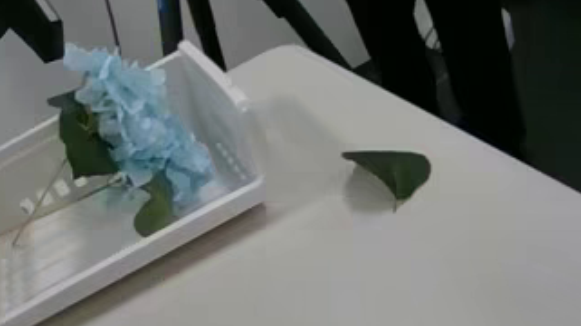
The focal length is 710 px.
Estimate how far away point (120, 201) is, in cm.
87.6
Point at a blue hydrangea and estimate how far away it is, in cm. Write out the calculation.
Pixel: (138, 124)
Edge pixels: (99, 50), (191, 200)
Apparent size = √((191 − 99)² + (200 − 50)²) = 176 px
Real size ≈ 18.8 cm
Depth = focal length × real size ÷ apparent size = 710 × 18.8 ÷ 176 = 75.8 cm
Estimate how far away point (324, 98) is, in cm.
90.8
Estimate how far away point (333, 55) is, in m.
1.319
